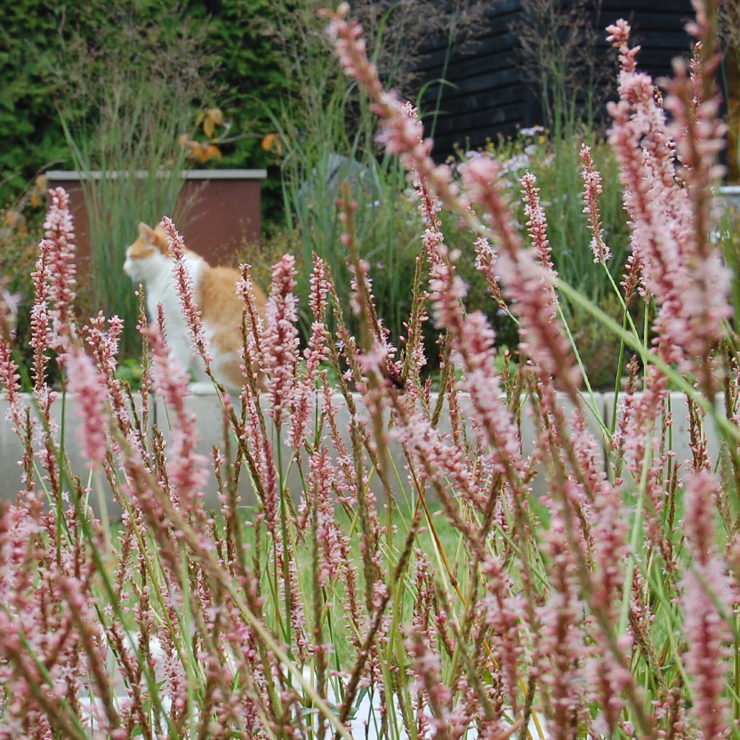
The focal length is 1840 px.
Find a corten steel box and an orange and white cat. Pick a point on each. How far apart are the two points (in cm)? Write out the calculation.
Corten steel box: at (196, 210), depth ~ 483.8 cm
Orange and white cat: at (209, 302), depth ~ 387.7 cm
Offset in the image plane ~ 27.8 cm
Depth offset = 483.8 - 387.7 = 96.1 cm
Straight-line distance = sqrt(offset in the image plane**2 + depth offset**2) = sqrt(27.8**2 + 96.1**2) = 100.0 cm
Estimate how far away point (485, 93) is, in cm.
626.0
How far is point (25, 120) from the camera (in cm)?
604.0
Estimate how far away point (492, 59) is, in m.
6.170
